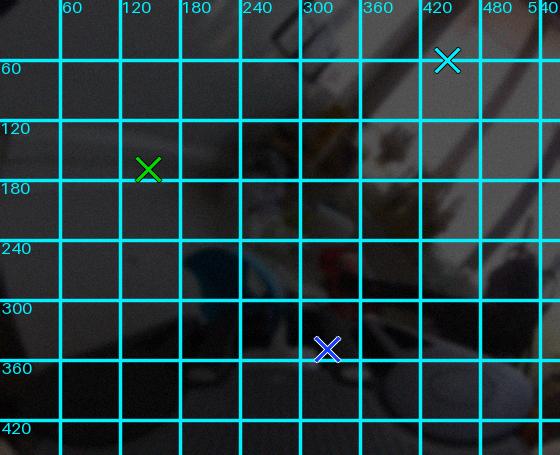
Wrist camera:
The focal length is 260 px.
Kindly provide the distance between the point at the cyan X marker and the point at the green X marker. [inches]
around 26.4 in
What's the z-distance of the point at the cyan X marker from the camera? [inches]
around 15.5 in
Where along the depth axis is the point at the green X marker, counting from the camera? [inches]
around 9.8 in
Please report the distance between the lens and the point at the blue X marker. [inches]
around 2.8 in
